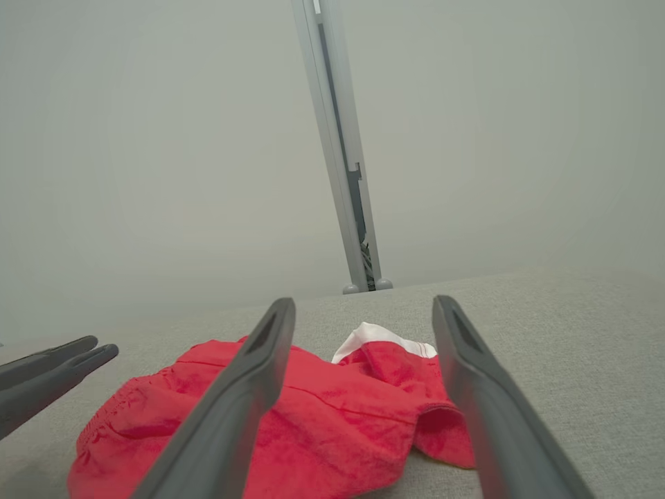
Operator: Where along the depth axis is point (284, 22), counting from the camera in inches? Digits only.
Robot: 22.5
Operator: Where along the depth axis is point (618, 258), counting from the camera in inches? Digits only.
Robot: 25.0
Operator: Where along the depth axis is point (442, 142), counting from the camera in inches? Digits only.
Robot: 24.0
Operator: Where along the depth axis is point (81, 52), counting from the camera in inches? Digits only.
Robot: 24.2
